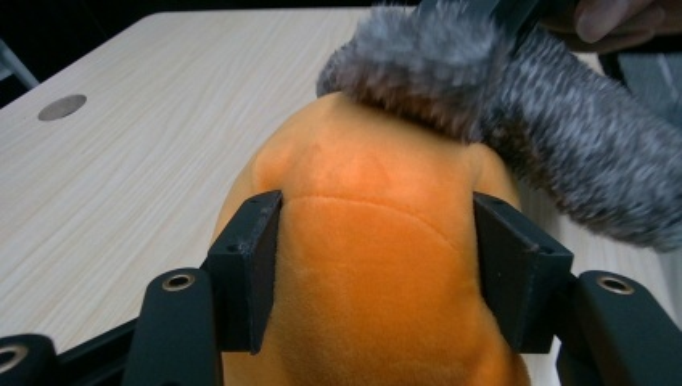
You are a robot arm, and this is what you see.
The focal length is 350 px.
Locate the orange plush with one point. <370, 242>
